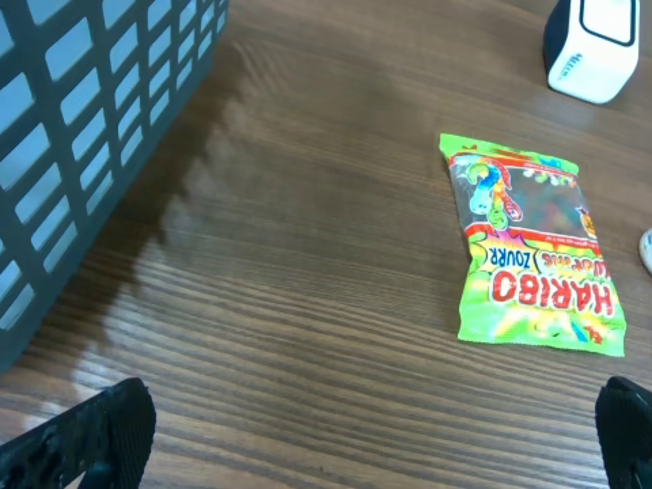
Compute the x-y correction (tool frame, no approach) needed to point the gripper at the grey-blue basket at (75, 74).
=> Approximately 4.7 in to the left and 2.3 in up.
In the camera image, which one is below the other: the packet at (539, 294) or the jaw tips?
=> In the camera image, the jaw tips are below the packet at (539, 294).
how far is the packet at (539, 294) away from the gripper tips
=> Looks like 9.9 in.
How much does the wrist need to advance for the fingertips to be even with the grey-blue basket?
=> Roughly 4.4 in ahead of the tips.
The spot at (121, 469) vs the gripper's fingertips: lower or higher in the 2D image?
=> In the 2D image, the spot at (121, 469) appears lower than the gripper's fingertips.
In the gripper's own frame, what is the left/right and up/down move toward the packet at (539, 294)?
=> To line the gripper up with the packet at (539, 294) in its own frame, it should move 4.5 in to the right and 3.9 in down.
